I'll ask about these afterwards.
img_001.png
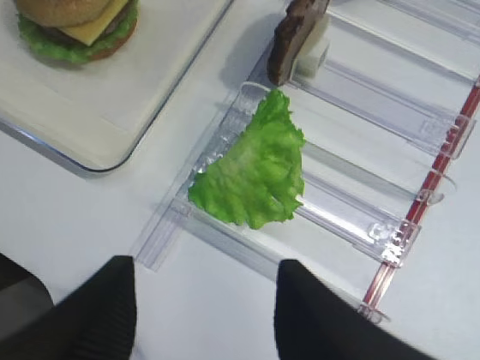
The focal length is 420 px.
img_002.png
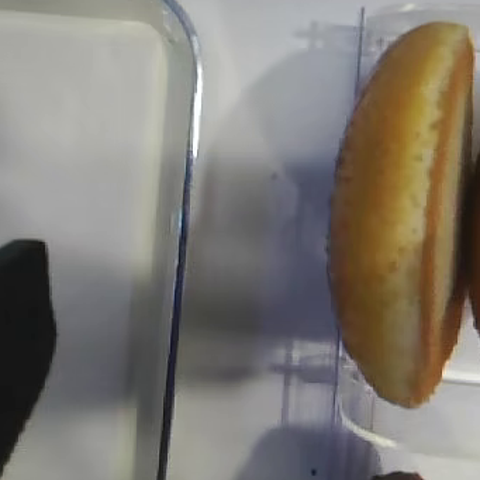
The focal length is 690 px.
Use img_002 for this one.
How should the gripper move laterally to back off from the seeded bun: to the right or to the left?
left
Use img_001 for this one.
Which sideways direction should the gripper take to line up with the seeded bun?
left
